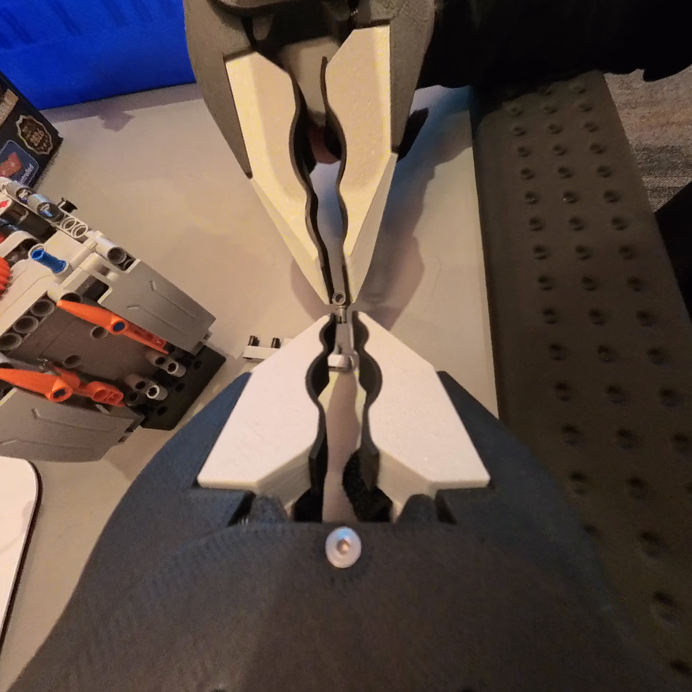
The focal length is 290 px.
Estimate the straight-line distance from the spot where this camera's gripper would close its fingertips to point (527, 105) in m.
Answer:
0.23

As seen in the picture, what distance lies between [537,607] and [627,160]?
27.2cm

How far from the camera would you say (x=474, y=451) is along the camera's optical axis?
6.9 cm

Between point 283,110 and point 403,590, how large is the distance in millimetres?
154

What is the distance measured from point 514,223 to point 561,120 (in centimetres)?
9.9

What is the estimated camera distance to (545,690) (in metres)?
0.04

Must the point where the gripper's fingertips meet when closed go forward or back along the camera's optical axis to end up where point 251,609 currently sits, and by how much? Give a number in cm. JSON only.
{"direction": "back", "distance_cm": 10.9}

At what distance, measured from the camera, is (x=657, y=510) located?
0.13 meters

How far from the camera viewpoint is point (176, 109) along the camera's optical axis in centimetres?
30.1

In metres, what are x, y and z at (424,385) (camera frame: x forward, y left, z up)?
(0.089, -0.024, -0.012)

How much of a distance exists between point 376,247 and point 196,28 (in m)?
0.14

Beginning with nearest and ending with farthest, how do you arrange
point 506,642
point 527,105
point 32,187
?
1. point 506,642
2. point 527,105
3. point 32,187

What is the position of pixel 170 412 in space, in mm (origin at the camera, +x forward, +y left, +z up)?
(177, 107, -41)

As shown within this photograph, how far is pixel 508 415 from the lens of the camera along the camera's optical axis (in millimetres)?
160

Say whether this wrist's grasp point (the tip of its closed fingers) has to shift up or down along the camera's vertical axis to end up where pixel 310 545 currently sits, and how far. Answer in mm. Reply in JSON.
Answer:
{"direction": "down", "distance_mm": 49}

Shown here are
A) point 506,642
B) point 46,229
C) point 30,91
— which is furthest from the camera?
point 30,91

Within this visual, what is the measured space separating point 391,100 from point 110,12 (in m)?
0.33

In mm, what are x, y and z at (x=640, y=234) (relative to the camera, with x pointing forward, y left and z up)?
(173, -176, 66)

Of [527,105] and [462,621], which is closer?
[462,621]

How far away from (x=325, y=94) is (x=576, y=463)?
0.20 metres

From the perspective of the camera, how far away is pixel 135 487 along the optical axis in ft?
0.20

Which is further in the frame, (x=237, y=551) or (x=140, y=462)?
(x=140, y=462)

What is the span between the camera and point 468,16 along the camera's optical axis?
18.0 centimetres

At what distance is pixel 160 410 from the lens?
0.567ft

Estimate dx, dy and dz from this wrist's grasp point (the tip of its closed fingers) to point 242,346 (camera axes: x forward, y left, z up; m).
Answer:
(0.049, 0.072, -0.016)

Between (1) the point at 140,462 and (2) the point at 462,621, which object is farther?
(1) the point at 140,462

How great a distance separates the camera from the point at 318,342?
0.11 m
